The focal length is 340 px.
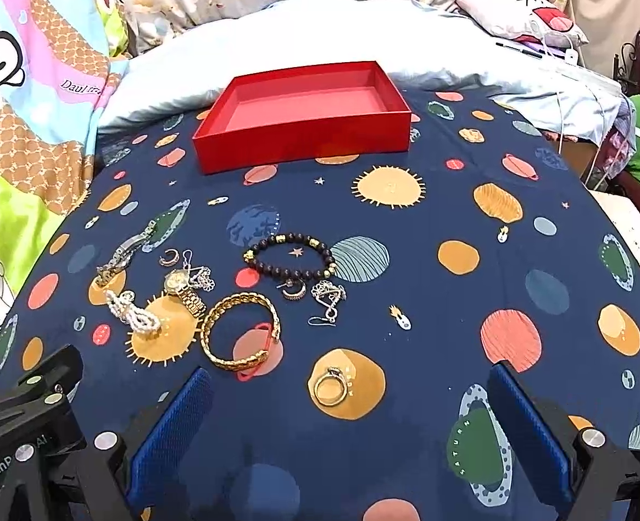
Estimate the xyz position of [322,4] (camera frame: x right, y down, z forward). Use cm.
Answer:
(-1.4, -91.9, 97.3)

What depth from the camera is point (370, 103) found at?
471mm

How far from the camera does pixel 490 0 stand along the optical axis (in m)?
0.775

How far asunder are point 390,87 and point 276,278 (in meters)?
0.323

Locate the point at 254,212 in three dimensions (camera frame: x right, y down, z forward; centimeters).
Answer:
(-6.3, -4.6, 31.7)

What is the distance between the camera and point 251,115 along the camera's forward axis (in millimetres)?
480

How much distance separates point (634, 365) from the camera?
0.163 m

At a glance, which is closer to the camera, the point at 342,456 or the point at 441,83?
the point at 342,456

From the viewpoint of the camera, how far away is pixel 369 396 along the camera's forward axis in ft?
0.623

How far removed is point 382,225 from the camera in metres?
0.286

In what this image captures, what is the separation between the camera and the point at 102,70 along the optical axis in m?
0.618

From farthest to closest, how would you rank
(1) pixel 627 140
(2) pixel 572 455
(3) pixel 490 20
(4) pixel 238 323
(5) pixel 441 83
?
(3) pixel 490 20
(1) pixel 627 140
(5) pixel 441 83
(4) pixel 238 323
(2) pixel 572 455

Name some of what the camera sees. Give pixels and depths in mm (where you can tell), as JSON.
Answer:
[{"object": "black bead bracelet", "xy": [288, 240]}, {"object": "empty red box", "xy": [305, 146], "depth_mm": 354}, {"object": "silver pendant", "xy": [329, 297], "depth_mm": 243}, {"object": "gold ring", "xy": [317, 389]}, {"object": "gold bangle", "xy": [239, 301]}]

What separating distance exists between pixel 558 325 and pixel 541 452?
0.589 feet

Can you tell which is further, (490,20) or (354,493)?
(490,20)

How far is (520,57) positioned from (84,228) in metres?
0.956

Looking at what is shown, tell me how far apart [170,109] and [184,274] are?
1.386 feet

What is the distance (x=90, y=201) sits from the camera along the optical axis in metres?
0.392
